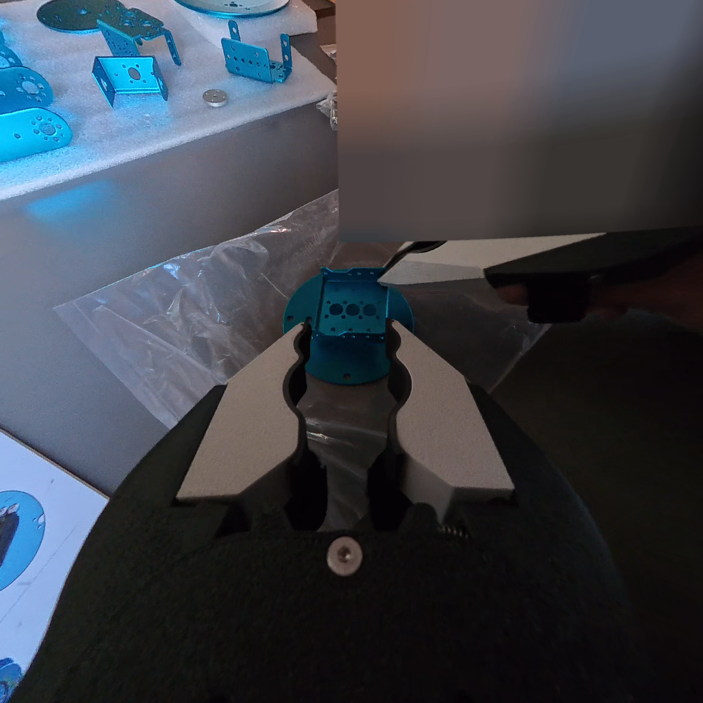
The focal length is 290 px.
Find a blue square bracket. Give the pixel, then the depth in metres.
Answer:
[353, 308], 0.172 metres

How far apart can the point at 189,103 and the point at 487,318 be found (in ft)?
1.00

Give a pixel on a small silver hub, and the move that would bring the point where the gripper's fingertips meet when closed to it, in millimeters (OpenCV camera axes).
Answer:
[215,98], offset (-116, -202, 99)

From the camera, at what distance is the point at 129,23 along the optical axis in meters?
0.25

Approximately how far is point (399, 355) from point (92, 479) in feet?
0.51

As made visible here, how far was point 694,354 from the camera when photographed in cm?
19.1

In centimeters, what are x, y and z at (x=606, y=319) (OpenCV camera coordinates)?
(17.0, -2.1, 19.7)

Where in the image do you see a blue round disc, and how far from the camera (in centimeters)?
[342,365], 16.9 centimeters

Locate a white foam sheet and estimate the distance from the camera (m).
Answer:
(182, 110), 0.249 m

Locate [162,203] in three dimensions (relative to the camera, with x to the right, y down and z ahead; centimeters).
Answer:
(-13.5, -10.6, 21.0)

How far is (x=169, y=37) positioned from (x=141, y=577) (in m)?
0.39

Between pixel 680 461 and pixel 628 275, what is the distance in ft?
0.44

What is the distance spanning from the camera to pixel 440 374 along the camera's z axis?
3.87 inches

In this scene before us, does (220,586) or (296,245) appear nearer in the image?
(220,586)

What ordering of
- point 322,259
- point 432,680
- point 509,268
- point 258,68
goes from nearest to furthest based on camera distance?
point 432,680 → point 509,268 → point 322,259 → point 258,68

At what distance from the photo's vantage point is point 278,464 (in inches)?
2.69

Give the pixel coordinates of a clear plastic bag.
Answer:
(171, 323)

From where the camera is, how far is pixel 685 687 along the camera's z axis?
12.3 centimetres

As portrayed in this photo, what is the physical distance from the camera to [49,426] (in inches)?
5.76

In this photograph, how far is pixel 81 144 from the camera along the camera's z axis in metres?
0.22

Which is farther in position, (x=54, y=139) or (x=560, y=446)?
(x=54, y=139)

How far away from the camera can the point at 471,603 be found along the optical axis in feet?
0.15
